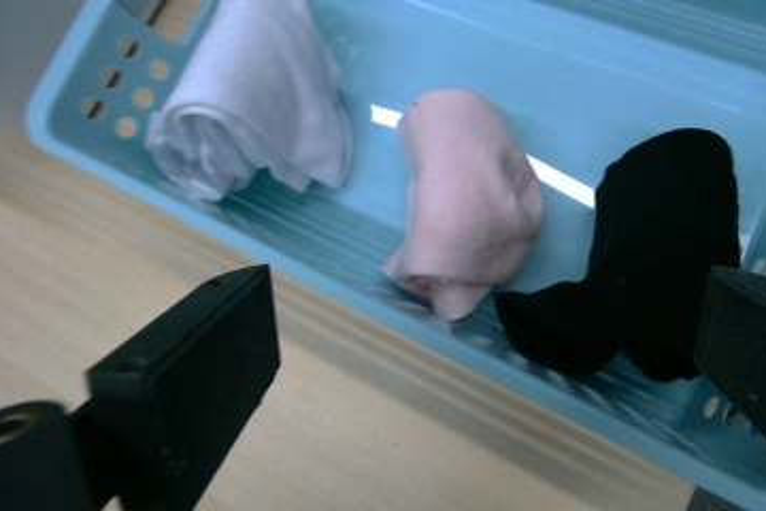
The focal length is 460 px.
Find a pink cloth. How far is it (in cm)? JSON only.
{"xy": [464, 201], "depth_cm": 17.8}
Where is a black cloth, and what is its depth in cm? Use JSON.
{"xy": [645, 256], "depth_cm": 16.4}
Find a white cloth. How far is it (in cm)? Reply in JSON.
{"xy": [252, 105], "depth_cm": 18.1}
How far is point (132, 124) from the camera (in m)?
0.210
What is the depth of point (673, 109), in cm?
22.1
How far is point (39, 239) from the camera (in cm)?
26.9
